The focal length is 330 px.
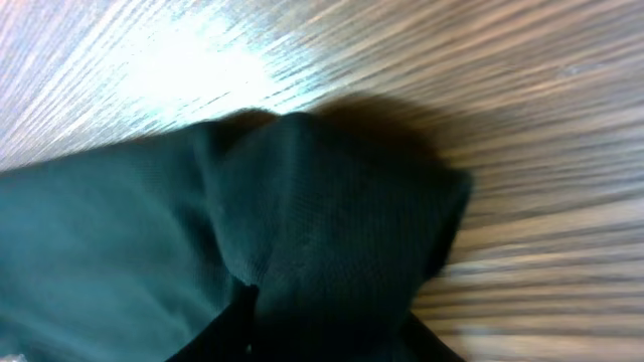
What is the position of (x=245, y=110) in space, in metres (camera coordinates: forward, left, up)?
(0.090, 0.020, 0.019)

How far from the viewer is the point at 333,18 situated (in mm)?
70

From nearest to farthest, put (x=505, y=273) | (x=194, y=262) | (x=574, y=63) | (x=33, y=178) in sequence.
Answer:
1. (x=574, y=63)
2. (x=505, y=273)
3. (x=194, y=262)
4. (x=33, y=178)

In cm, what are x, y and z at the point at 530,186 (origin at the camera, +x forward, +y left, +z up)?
(6.5, -4.3, -0.1)

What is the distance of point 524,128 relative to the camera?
2.44 inches

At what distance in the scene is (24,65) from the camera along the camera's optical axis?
0.131 m

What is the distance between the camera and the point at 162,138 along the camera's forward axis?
0.108 metres

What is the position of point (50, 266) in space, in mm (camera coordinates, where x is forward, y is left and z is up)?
(185, 153, -50)

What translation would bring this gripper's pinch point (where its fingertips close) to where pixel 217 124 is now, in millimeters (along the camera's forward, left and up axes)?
(1, 30, 51)

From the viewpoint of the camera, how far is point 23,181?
0.544 ft

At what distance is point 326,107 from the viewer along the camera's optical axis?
7.9cm

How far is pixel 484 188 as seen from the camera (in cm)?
7.0

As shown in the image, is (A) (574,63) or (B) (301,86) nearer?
(A) (574,63)

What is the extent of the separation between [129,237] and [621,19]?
6.23 inches

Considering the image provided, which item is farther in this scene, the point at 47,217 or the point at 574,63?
the point at 47,217

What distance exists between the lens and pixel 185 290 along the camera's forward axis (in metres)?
0.124

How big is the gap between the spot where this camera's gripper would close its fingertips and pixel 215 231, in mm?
37

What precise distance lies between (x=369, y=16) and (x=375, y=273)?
5.3 centimetres

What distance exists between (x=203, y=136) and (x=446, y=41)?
69mm

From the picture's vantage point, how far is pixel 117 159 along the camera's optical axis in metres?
0.120

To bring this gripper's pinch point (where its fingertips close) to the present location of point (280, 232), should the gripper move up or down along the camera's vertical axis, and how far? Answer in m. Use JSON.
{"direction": "up", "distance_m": 0.022}

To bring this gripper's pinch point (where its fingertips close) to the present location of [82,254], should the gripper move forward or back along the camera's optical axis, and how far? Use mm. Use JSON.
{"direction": "forward", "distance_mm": 66}

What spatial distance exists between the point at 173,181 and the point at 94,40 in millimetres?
54

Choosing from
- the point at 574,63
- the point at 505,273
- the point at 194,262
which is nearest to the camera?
the point at 574,63

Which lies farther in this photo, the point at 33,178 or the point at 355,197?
the point at 33,178

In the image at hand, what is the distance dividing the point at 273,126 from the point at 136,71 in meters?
0.055

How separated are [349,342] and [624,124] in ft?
0.223
